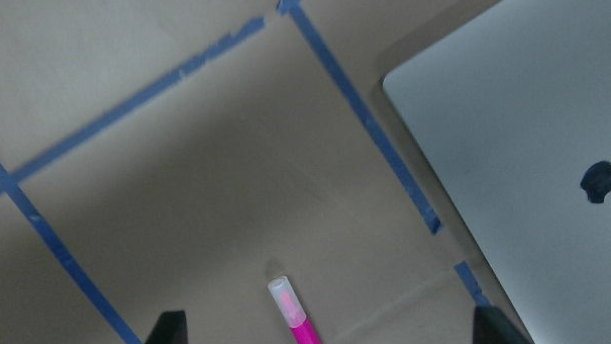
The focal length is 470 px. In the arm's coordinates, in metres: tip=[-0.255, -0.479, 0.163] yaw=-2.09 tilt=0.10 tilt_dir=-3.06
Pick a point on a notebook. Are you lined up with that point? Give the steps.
Notebook: at (510, 138)
Going straight down, the gripper lands at: (293, 186)
Error right in the image: about 0.150 m
Error up in the image: about 0.032 m
Image right, in the arm's axes = (cos(yaw), sin(yaw)) = (cos(-2.09), sin(-2.09)) = (-0.496, -0.868)
Image up, in the arm's axes = (-sin(yaw), cos(yaw)) = (0.868, -0.496)
Move = error right * image right + error up * image up = 0.150 * (-0.496, -0.868) + 0.032 * (0.868, -0.496) = (-0.047, -0.146) m
Goal = tip + move = (-0.255, -0.479) + (-0.047, -0.146) = (-0.302, -0.625) m
Length of the move = sqrt((-0.047)^2 + (-0.146)^2) = 0.153 m
Lined up (within 0.02 m)? 0.153 >= 0.02, so no
